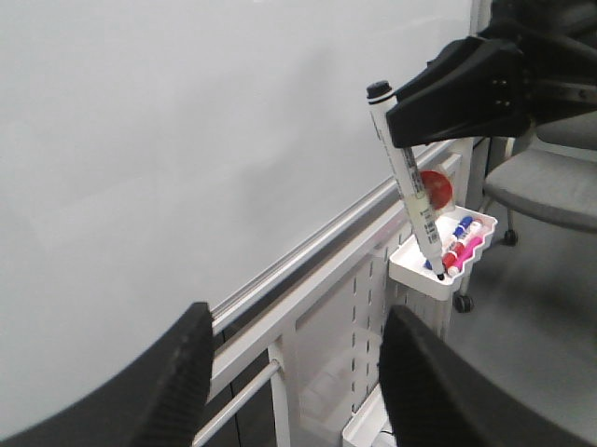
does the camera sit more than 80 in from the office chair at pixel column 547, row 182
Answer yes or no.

no

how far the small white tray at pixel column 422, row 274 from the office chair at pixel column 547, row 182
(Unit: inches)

40.2

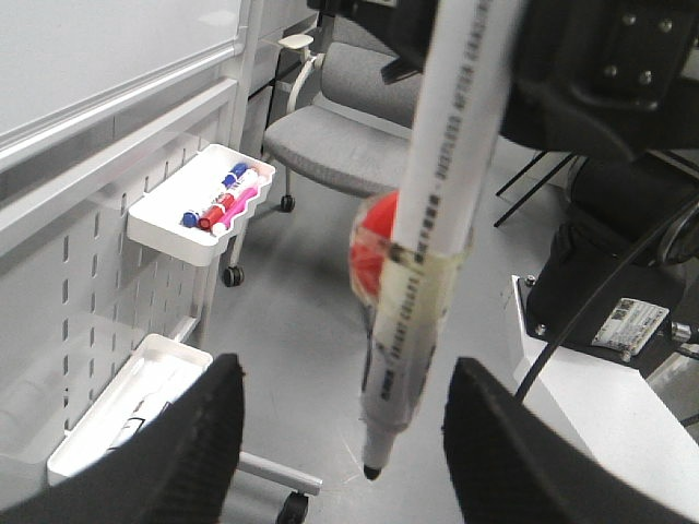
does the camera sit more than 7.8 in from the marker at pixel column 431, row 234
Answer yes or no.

no

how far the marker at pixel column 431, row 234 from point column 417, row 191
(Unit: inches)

0.3

